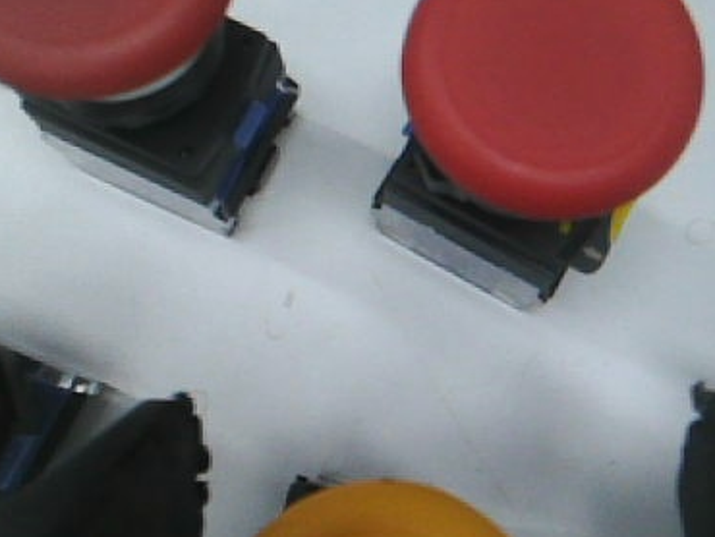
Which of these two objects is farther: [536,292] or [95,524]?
[536,292]

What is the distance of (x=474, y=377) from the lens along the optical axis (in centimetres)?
18.2

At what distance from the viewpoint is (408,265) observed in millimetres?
186

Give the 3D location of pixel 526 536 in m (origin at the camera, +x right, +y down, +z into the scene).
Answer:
(0.031, 0.050, 0.176)

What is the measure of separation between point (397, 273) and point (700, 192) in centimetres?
6.5

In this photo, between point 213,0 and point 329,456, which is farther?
point 329,456

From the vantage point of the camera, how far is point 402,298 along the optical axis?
7.28 inches

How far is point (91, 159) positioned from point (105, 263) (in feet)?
0.082

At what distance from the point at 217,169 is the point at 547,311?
0.230 feet

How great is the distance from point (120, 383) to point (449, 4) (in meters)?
0.101

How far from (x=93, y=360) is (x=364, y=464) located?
0.177 ft

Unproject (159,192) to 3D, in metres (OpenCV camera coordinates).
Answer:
(-0.035, -0.014, 0.172)

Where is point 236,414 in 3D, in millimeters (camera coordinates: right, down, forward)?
(-22, 27, 181)

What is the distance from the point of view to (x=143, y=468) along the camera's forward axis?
0.104 metres

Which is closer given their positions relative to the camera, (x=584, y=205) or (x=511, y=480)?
(x=584, y=205)

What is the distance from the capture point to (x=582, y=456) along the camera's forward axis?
0.178 m

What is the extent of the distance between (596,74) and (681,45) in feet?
0.039

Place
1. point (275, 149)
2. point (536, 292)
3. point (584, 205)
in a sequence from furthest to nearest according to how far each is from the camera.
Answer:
point (275, 149) → point (536, 292) → point (584, 205)

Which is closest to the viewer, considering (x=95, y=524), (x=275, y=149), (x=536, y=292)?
(x=95, y=524)

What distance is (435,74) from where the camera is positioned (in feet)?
0.377

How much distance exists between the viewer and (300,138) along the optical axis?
0.192 m

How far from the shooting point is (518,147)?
0.113m

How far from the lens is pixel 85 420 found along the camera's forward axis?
181 mm
